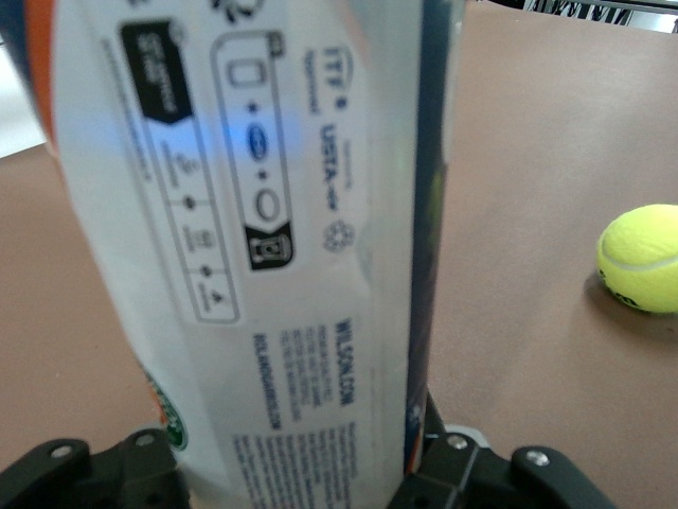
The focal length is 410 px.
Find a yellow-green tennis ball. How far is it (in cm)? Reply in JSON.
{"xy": [639, 243], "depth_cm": 24.0}
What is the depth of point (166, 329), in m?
0.068
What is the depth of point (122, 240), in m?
0.061
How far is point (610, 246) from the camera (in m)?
0.253
